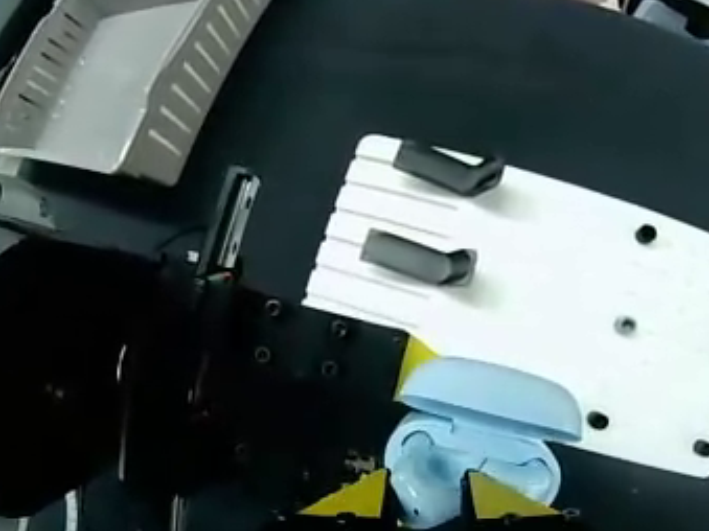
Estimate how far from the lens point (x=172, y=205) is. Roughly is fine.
355 millimetres
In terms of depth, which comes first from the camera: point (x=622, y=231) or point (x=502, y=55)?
point (x=622, y=231)
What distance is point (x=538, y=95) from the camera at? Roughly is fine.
282 millimetres
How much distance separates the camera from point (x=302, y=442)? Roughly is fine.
123 millimetres
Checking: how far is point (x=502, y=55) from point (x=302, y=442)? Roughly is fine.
303 millimetres
